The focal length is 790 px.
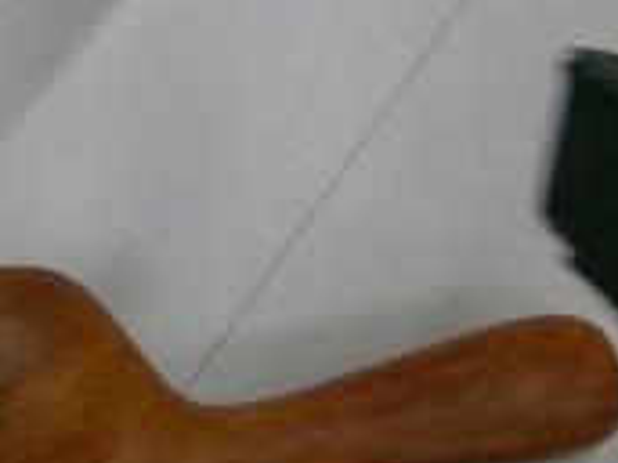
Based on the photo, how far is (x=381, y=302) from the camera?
190 mm

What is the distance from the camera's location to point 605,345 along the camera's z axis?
18.6 cm

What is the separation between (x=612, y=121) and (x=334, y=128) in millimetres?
107

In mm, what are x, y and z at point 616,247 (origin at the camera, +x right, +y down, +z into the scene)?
(36, 2, 98)

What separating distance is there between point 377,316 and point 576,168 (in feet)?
0.306

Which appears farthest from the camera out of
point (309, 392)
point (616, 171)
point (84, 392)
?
point (309, 392)

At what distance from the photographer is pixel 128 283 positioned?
6.90 inches

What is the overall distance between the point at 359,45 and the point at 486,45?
0.116 feet

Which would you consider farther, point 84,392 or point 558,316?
point 558,316

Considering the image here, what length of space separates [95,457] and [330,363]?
0.067 meters

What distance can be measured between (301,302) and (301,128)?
0.140ft

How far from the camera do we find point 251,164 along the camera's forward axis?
0.620 feet

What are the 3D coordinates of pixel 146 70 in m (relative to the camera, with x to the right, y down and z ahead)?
(-0.040, -0.039, 0.187)

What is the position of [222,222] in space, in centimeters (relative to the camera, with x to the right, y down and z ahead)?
(-2.1, -0.2, 18.4)

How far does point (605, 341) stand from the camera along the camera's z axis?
18.6 cm

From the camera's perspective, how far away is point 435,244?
197 mm

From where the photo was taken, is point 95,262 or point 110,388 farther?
point 95,262

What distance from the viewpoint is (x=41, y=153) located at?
17.6 cm

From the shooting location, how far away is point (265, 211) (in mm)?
187

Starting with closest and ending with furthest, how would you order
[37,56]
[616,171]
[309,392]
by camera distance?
[616,171], [309,392], [37,56]

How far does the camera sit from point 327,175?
0.193m

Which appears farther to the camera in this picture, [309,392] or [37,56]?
[37,56]

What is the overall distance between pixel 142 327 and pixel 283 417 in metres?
0.041
